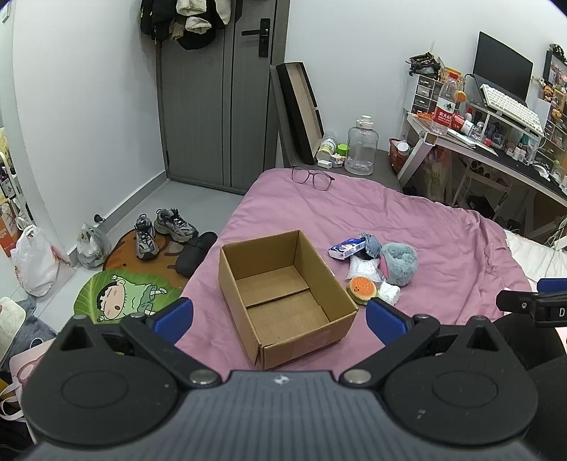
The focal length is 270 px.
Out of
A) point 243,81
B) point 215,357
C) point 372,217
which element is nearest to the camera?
point 215,357

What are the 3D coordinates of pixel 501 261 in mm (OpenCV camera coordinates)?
(671, 78, 590)

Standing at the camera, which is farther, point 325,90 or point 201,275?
point 325,90

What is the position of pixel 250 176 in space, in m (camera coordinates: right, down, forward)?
(-0.181, -0.358, 1.551)

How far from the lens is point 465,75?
0.80 meters

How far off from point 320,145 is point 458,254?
2.387 ft

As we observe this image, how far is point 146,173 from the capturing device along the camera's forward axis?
150.1cm

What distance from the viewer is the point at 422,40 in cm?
81.7

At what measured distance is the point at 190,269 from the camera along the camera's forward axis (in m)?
1.07

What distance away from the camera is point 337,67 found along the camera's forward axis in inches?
41.08

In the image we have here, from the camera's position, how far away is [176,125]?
1.46 metres

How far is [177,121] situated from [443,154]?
1.50 metres

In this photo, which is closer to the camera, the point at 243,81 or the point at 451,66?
the point at 451,66

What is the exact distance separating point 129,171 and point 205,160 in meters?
0.48

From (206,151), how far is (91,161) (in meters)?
0.71

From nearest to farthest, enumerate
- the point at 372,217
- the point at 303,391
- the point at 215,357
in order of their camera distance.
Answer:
1. the point at 303,391
2. the point at 215,357
3. the point at 372,217

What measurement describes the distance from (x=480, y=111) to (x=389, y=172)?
556 millimetres

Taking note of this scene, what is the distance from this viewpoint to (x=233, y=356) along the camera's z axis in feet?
1.27

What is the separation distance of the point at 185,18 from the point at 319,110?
82.7 cm

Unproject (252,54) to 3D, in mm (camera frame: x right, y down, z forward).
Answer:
(-143, -916, 1099)

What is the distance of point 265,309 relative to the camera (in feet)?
1.53

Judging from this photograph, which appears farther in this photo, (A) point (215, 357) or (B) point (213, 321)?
(B) point (213, 321)

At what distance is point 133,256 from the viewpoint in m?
1.13
